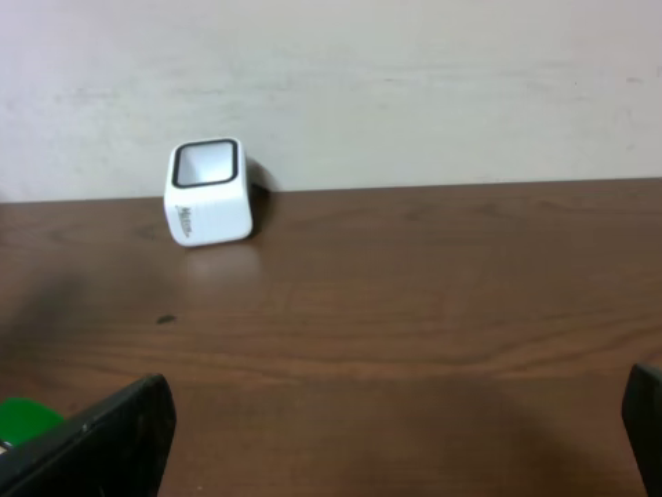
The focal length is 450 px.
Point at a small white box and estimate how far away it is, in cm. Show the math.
Pixel: (206, 188)
Endpoints: (164, 198), (248, 186)
Span in pixels = √((248 − 164)² + (198 − 186)²) = 85 px
True span ≈ 8.6 cm
Depth = focal length × true span ÷ span in pixels = 450 × 8.6 ÷ 85 = 45.5 cm
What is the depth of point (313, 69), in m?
0.531
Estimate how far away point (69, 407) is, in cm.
31.2
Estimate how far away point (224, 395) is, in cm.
31.4
